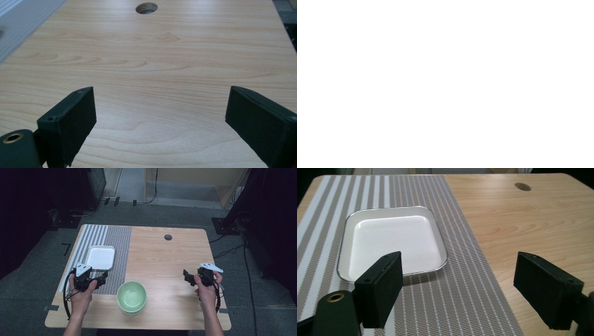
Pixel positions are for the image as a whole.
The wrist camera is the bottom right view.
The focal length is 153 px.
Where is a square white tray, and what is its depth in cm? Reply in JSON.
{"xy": [391, 243], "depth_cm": 25.5}
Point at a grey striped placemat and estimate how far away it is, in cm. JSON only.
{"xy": [465, 307], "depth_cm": 20.0}
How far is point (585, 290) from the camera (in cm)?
24.0
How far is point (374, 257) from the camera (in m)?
0.232
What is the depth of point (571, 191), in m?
0.466
